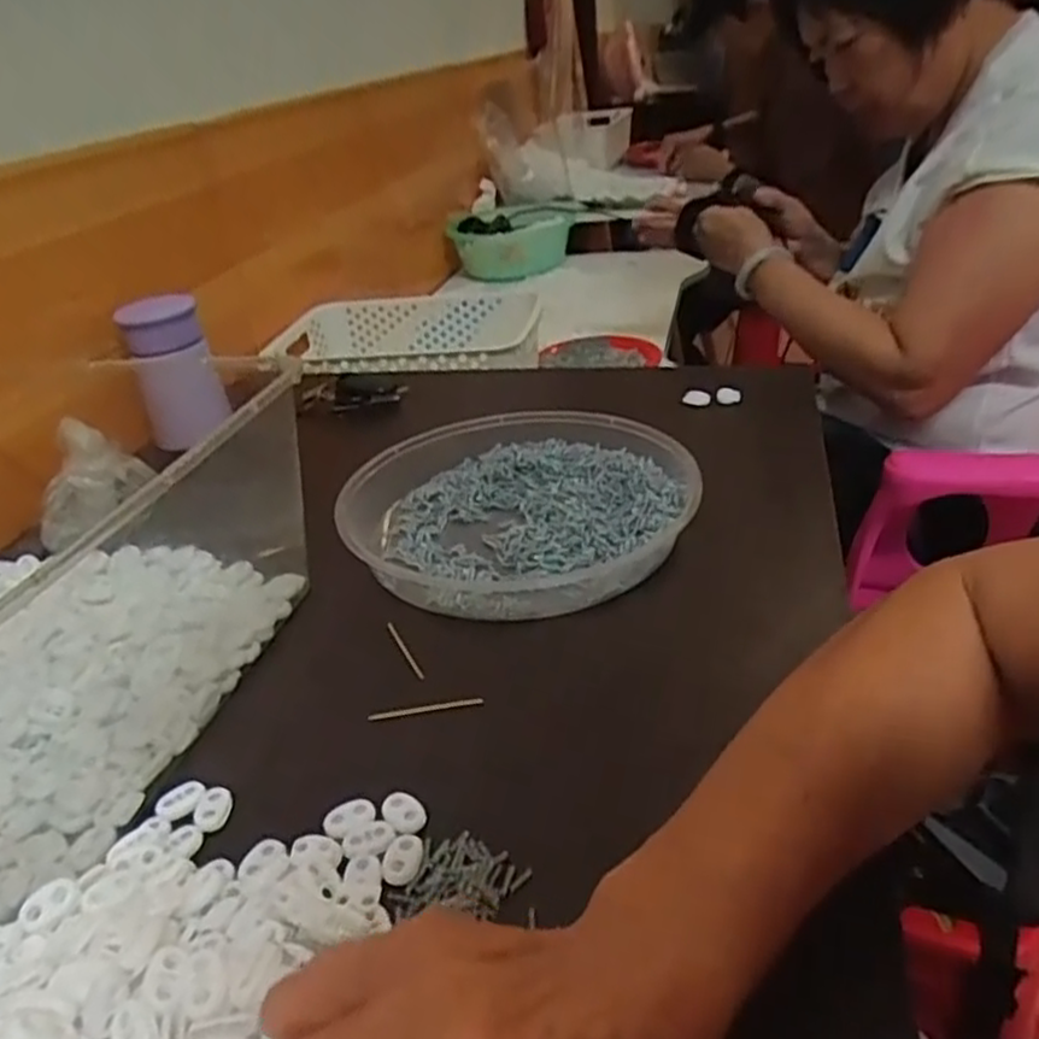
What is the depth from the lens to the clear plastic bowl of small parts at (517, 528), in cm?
57.1
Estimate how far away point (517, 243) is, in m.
1.596
